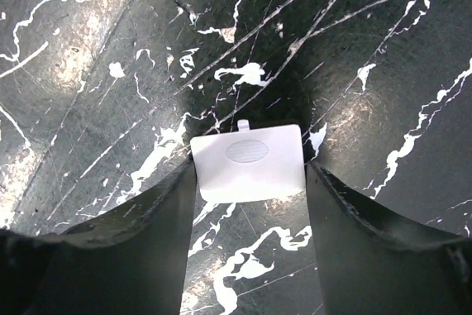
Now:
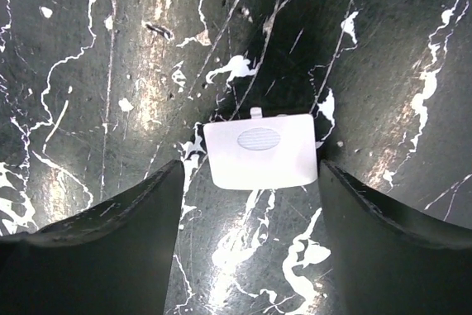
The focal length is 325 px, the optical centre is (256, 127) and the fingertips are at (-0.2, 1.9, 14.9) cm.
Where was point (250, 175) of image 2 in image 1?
[228, 186]
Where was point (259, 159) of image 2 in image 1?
[240, 171]
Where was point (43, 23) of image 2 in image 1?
out of view
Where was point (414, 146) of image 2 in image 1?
[375, 194]
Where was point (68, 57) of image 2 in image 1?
out of view
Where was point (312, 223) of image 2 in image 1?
[260, 240]
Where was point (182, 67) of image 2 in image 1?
[195, 54]
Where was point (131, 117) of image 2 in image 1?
[117, 85]
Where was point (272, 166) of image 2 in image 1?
[252, 178]
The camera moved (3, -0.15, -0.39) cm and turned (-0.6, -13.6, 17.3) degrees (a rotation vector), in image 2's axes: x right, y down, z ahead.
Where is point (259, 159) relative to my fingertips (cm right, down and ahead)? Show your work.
In image 1: (240, 171)
Lens distortion: small
Corrected for the turn = (240, 171) rotated by (0.6, 13.6, -17.3) degrees = (330, 160)
Shift in x = 330 − 259 = 71 px
Pixels from centre = 330 − 256 = 74 px
Depth = (focal length × move right − pixels from centre × move ahead) ÷ shift = (325 × 3 − 74 × (-0.39)) ÷ 71 = (975 − (-28.86)) ÷ 71 = 1003.86 ÷ 71 = 14.1 cm
Right of the camera = (x − centre x) × depth ÷ focal length = (259 − 256) × 14.1 ÷ 325 = 0.1 cm
Down from the camera = (y − centre y) × depth ÷ focal length = (159 − 127) × 14.1 ÷ 325 = 1.4 cm
From the fingertips = (right, down, depth) − fingertips = (0.1, 1.4, 14.1) − (-0.2, 1.9, 14.9) = (0.3, -0.5, -0.8) cm
Would closing now pinch that exact spot? yes
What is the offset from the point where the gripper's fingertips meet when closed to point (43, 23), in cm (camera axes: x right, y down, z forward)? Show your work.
In image 1: out of view, so can't triangulate
Estimated depth ≈ 13.6 cm
Right of the camera = (x − centre x) × depth ÷ focal length = (43 − 256) × 13.6 ÷ 325 = -8.9 cm
Down from the camera = (y − centre y) × depth ÷ focal length = (23 − 127) × 13.6 ÷ 325 = -4.4 cm
From the fingertips = (right, down, depth) − fingertips = (-8.9, -4.4, 13.6) − (-0.2, 1.9, 14.9) = (-8.7, -6.3, -1.3) cm
Would closing now pinch that exact spot? no
